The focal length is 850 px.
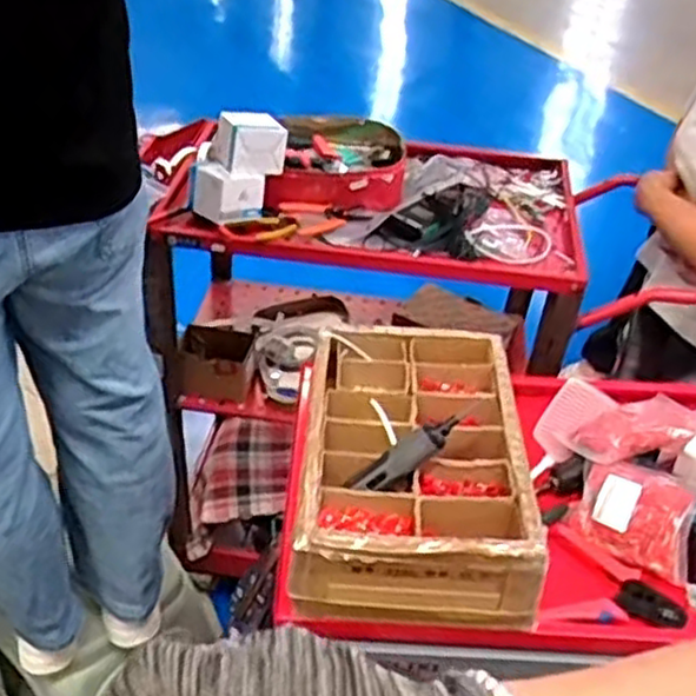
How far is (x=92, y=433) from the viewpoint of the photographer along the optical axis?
1.091 meters

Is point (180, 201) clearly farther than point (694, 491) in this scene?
Yes

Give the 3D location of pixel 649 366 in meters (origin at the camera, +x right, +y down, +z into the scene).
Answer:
(0.549, 0.034, 1.553)

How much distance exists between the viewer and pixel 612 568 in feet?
3.250

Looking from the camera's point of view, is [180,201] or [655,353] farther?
[655,353]

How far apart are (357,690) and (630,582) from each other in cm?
79.0

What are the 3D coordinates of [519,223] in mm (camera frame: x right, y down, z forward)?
(290, -211, 1424)

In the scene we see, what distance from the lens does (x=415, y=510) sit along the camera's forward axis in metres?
0.882

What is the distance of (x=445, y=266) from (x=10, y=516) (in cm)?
69.7

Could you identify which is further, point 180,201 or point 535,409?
point 180,201

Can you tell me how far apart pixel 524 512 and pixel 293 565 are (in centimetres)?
24.4

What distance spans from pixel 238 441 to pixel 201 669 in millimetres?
1582

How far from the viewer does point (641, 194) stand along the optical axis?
136.5 centimetres

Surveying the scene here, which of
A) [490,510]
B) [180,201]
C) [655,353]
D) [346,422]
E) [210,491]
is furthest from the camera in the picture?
[210,491]

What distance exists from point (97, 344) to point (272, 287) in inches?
31.95

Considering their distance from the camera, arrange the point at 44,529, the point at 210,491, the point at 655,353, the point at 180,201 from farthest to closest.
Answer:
the point at 210,491
the point at 655,353
the point at 180,201
the point at 44,529

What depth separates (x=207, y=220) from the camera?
1299 millimetres

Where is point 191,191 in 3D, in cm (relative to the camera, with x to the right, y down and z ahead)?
(-24.3, -24.3, 129.9)

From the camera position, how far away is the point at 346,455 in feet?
3.135

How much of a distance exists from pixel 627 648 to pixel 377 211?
30.16 inches

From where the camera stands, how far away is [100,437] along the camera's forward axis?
109.6cm

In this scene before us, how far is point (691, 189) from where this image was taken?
136.5cm

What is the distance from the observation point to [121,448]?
1125 mm
